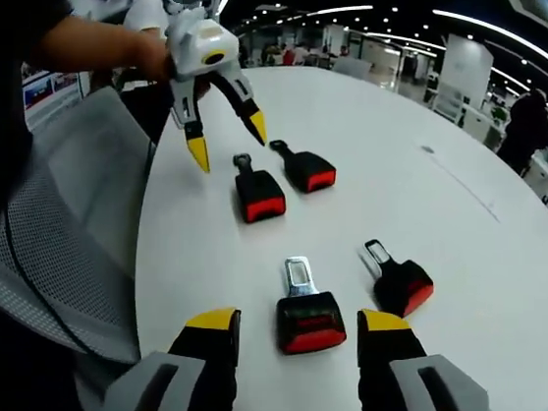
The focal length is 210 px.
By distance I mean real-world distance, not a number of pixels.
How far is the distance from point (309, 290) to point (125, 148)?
38.5 centimetres

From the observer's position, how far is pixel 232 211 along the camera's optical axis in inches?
10.24

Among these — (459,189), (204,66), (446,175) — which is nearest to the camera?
(204,66)

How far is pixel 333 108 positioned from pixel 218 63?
0.47 m

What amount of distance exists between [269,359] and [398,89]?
19.535 feet

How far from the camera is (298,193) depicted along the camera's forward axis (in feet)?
0.93

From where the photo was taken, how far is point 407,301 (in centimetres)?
14.0

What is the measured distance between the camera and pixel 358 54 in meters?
4.30

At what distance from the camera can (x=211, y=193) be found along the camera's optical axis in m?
0.29

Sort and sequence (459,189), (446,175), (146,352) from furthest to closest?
1. (446,175)
2. (459,189)
3. (146,352)

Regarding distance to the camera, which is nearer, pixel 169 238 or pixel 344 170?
pixel 169 238

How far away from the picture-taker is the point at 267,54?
454.2cm

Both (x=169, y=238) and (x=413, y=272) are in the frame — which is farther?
(x=169, y=238)

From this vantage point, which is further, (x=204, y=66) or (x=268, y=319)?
(x=204, y=66)

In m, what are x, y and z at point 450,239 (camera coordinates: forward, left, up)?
(0.213, -0.247, -0.047)

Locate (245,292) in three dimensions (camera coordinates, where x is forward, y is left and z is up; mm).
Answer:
(183, 28, -81)

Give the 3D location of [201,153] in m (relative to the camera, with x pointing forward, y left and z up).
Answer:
(0.244, 0.090, 0.064)

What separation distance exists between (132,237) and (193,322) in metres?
0.23

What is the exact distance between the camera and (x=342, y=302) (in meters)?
0.17

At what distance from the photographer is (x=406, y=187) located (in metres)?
0.30

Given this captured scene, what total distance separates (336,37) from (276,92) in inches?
230.14

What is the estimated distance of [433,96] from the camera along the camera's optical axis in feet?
7.67

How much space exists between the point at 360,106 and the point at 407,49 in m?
5.80
